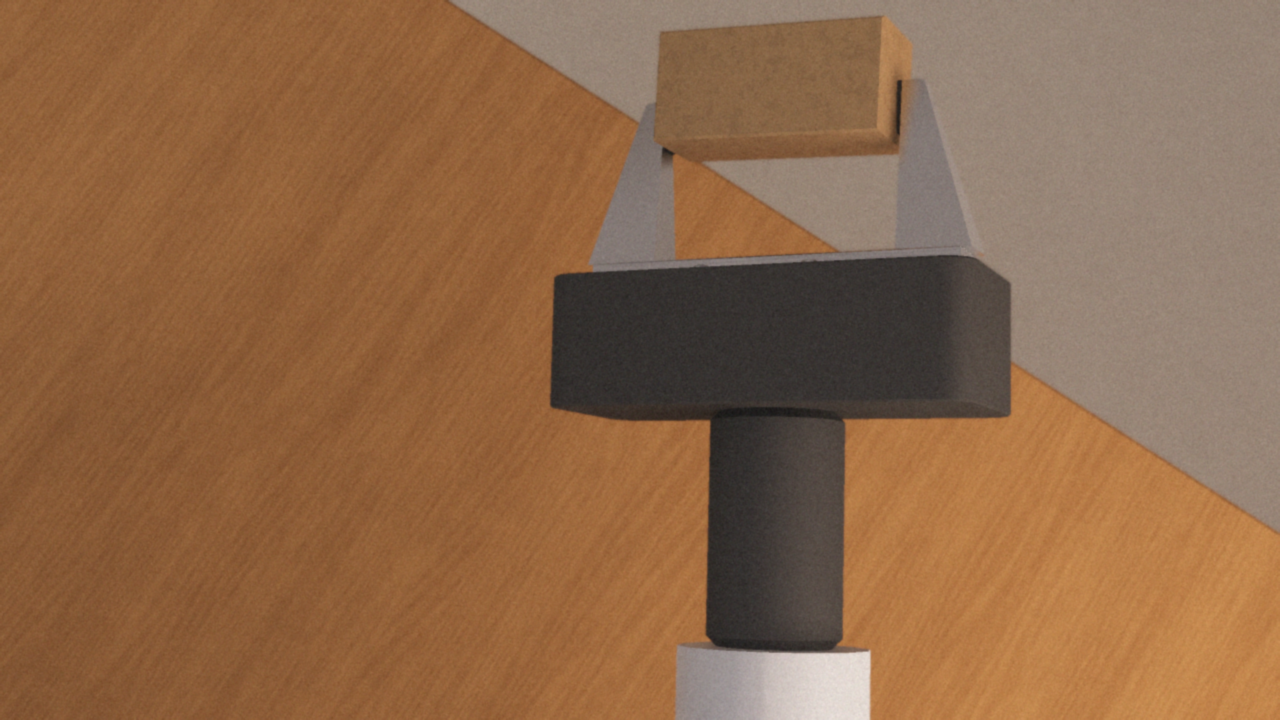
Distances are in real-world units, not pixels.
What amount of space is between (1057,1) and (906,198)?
1331mm

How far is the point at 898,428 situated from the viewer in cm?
73.1

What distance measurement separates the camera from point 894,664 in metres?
0.712

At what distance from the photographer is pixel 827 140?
20.12 inches

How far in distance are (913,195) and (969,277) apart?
0.040m

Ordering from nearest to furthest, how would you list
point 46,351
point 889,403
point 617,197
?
point 889,403
point 617,197
point 46,351

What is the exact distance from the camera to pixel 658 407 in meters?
0.509

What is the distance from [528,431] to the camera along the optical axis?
71.7 cm

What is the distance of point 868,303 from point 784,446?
1.96 inches

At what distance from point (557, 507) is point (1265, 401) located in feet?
3.846

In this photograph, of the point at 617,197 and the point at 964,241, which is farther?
the point at 617,197

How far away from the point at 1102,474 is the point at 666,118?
31.2cm

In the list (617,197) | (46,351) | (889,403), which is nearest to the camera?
(889,403)

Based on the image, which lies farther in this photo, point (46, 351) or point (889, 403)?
point (46, 351)

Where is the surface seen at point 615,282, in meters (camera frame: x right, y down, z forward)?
(-0.007, -0.023, 0.509)

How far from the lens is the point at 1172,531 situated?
73.3 centimetres

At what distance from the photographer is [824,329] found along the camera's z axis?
48.0 centimetres

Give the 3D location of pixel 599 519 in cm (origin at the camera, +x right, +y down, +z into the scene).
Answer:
(-1.7, 6.7, 71.3)

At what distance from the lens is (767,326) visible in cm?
48.8

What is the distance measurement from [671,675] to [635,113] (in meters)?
1.047

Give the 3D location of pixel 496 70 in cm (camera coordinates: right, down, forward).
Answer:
(-6.3, -12.7, 74.4)

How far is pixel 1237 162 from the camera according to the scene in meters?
1.727

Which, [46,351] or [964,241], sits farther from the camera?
[46,351]
